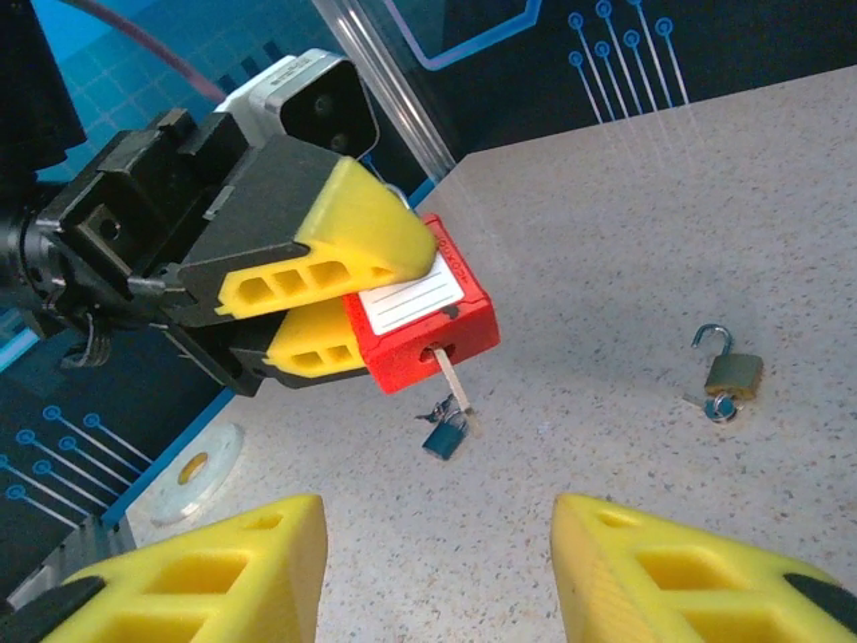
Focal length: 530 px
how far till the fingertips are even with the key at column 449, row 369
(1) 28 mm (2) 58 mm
2
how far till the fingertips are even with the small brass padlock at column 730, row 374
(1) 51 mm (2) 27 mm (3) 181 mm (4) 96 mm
3
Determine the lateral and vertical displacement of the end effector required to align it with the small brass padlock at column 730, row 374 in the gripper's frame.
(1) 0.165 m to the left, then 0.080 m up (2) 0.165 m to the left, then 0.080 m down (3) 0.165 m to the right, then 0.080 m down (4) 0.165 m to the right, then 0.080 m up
3
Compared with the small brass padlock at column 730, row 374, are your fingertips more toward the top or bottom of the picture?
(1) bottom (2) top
1
